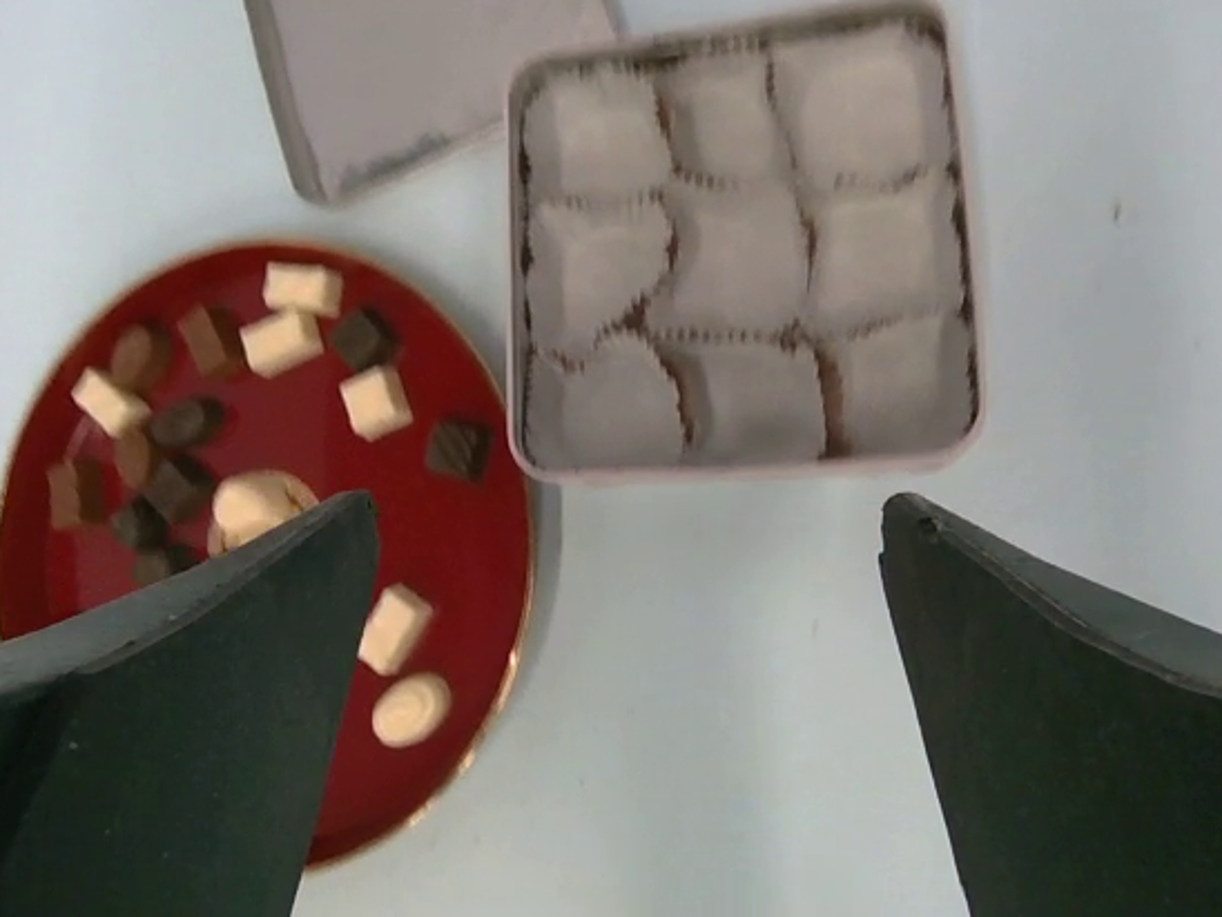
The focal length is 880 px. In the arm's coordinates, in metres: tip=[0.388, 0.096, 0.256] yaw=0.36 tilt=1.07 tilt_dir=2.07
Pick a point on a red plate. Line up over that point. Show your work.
Red plate: at (456, 538)
Going straight down, the gripper lands at: (777, 536)
Gap right in the image ≈ -0.149 m
Gap up in the image ≈ 0.001 m
Image right, in the arm's axes = (cos(yaw), sin(yaw)) = (cos(0.36), sin(0.36)) = (0.936, 0.352)
Image up, in the arm's axes = (-sin(yaw), cos(yaw)) = (-0.352, 0.936)
Move = gap right × image right + gap up × image up = -0.149 × (0.936, 0.352) + 0.001 × (-0.352, 0.936) = (-0.140, -0.052) m
New position = tip + move = (0.388, 0.096) + (-0.140, -0.052) = (0.248, 0.044) m
Distance to move = √((-0.140)² + (-0.052)²) = 0.149 m
Lined up already (within 0.02 m)? 0.149 ≥ 0.02, so no
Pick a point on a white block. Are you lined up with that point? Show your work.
White block: at (277, 342)
Going straight down, the gripper lands at: (777, 536)
Gap right in the image ≈ -0.239 m
Gap up in the image ≈ 0.097 m
Image right, in the arm's axes = (cos(yaw), sin(yaw)) = (cos(0.36), sin(0.36)) = (0.936, 0.352)
Image up, in the arm's axes = (-sin(yaw), cos(yaw)) = (-0.352, 0.936)
Move = gap right × image right + gap up × image up = -0.239 × (0.936, 0.352) + 0.097 × (-0.352, 0.936) = (-0.258, 0.007) m
New position = tip + move = (0.388, 0.096) + (-0.258, 0.007) = (0.130, 0.103) m
Distance to move = √((-0.258)² + 0.007²) = 0.258 m
Lined up (within 0.02 m)? 0.258 ≥ 0.02, so no
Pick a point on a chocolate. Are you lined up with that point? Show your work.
Chocolate: at (362, 338)
Going straight down, the gripper lands at: (777, 536)
Gap right in the image ≈ -0.192 m
Gap up in the image ≈ 0.096 m
Image right, in the arm's axes = (cos(yaw), sin(yaw)) = (cos(0.36), sin(0.36)) = (0.936, 0.352)
Image up, in the arm's axes = (-sin(yaw), cos(yaw)) = (-0.352, 0.936)
Move = gap right × image right + gap up × image up = -0.192 × (0.936, 0.352) + 0.096 × (-0.352, 0.936) = (-0.214, 0.022) m
New position = tip + move = (0.388, 0.096) + (-0.214, 0.022) = (0.174, 0.118) m
Distance to move = √((-0.214)² + 0.022²) = 0.215 m
Lined up (within 0.02 m)? 0.215 ≥ 0.02, so no
